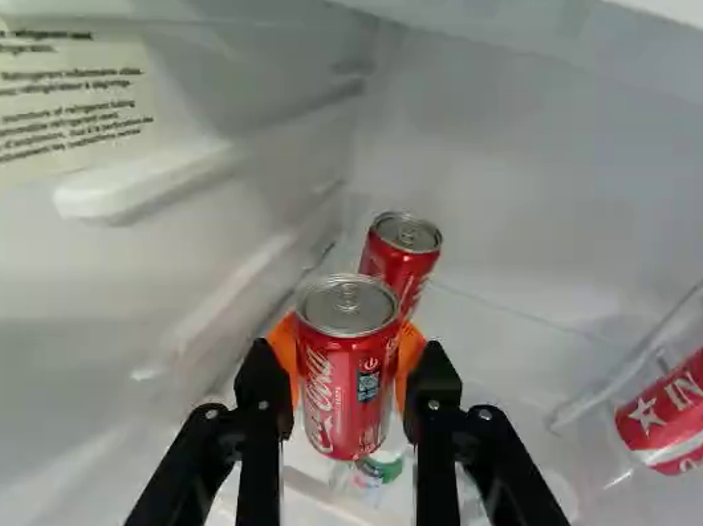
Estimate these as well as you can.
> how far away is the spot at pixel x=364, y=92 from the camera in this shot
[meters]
Approx. 0.308 meters.
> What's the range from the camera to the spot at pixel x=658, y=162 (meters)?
Approx. 0.267 meters.
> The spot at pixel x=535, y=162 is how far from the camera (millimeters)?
Approx. 300 millimeters.
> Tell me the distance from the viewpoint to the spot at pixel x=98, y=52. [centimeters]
Approx. 8.5 centimeters.
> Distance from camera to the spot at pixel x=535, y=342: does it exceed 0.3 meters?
Yes.
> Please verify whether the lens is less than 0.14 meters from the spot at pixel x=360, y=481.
No.
